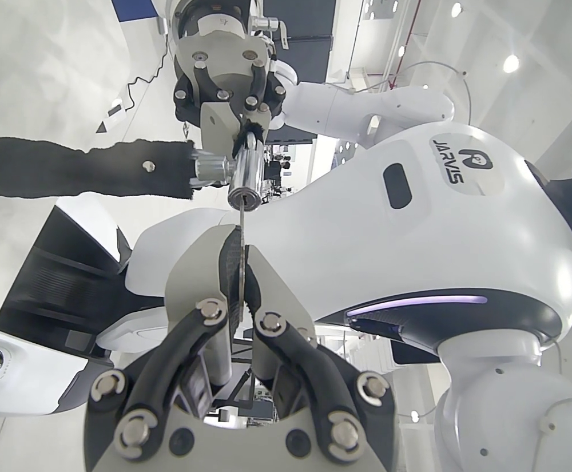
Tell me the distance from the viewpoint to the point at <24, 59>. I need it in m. It's roughly 0.250 m from the lens.
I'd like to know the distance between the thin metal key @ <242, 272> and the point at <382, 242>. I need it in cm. It comes to 24.0 cm.
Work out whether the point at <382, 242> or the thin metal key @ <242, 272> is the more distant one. The point at <382, 242> is the more distant one.
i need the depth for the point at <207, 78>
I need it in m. Around 0.184 m.
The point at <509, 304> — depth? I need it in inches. Its depth is about 11.0 in.
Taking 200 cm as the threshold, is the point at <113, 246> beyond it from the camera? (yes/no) No.
